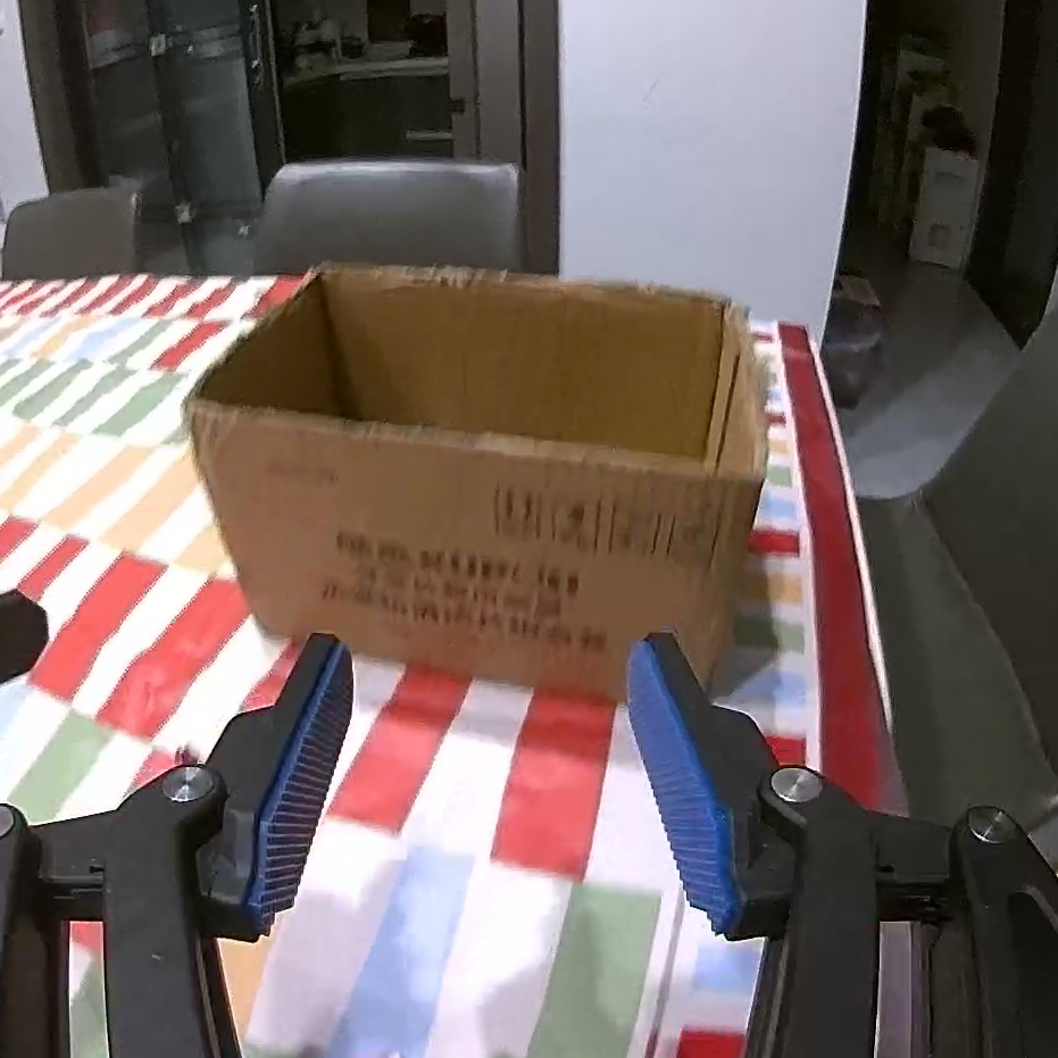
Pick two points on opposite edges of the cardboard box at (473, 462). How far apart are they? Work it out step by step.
Physical size ≈ 20.1 cm
Opposite edges: (443, 667), (501, 275)
Size in pixels = sqrt((501 - 443)^2 + (667 - 275)^2) = 396 px
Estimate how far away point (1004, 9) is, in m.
2.039
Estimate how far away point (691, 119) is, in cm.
121.7
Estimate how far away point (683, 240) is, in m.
1.374
